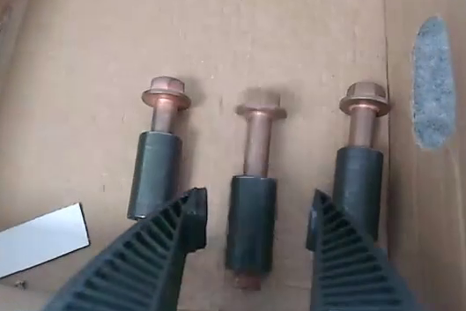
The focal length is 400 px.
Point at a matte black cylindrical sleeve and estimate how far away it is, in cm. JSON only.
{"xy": [358, 173], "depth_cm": 15.1}
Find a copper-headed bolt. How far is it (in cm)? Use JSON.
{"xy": [365, 102], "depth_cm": 16.1}
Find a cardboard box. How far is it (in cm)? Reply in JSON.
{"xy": [67, 23], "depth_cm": 18.9}
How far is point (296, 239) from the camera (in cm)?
15.8
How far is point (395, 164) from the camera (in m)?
0.161
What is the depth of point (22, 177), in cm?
16.7
